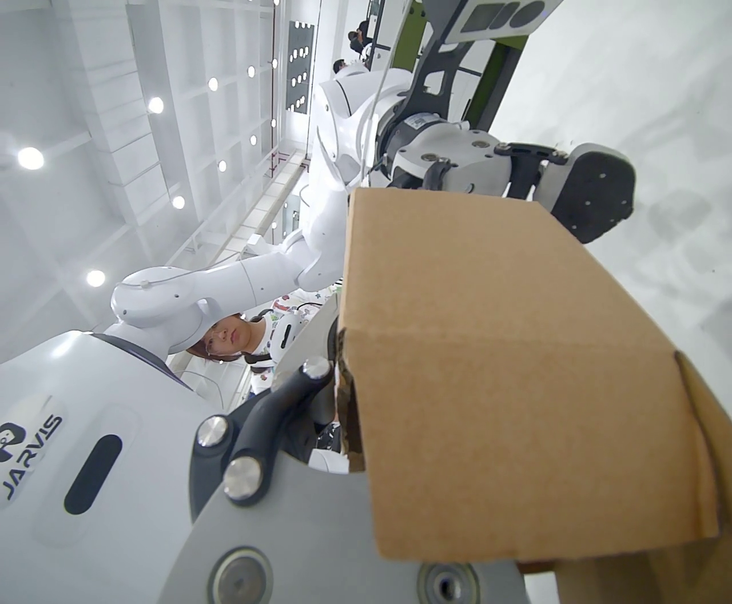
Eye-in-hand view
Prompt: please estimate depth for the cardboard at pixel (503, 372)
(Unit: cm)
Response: 5.6 cm.

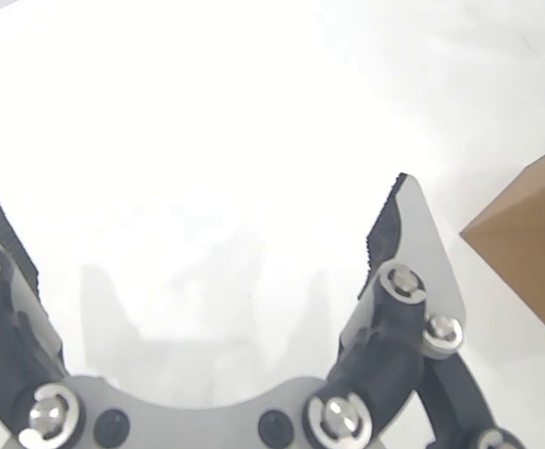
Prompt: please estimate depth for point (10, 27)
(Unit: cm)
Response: 23.8 cm.

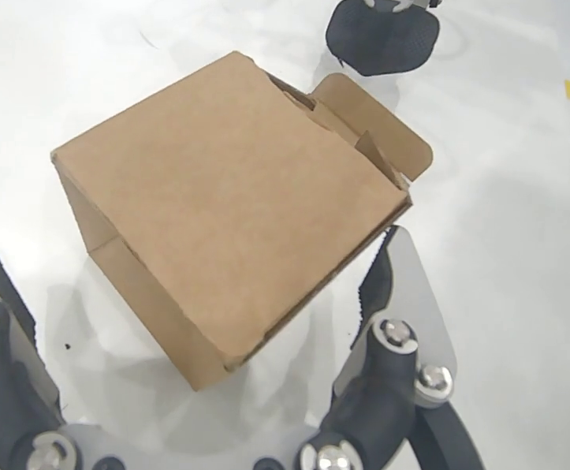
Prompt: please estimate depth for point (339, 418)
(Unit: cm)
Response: 7.7 cm.

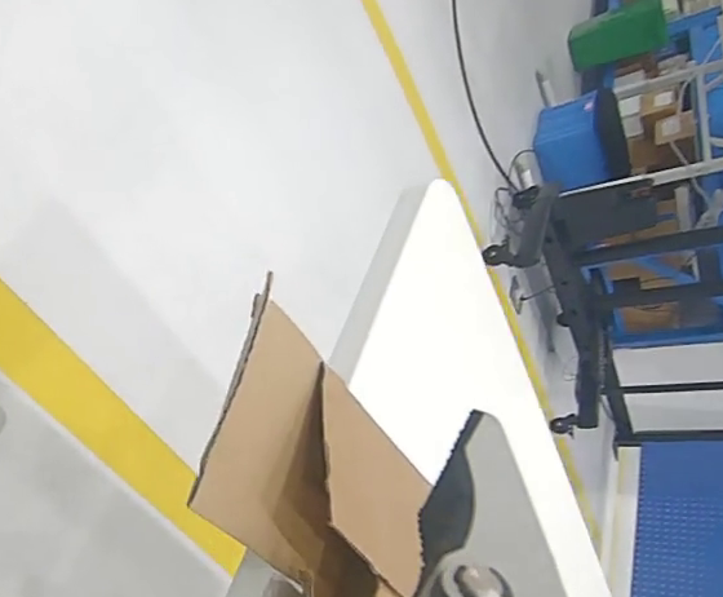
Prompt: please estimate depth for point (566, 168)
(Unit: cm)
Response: 322.2 cm.

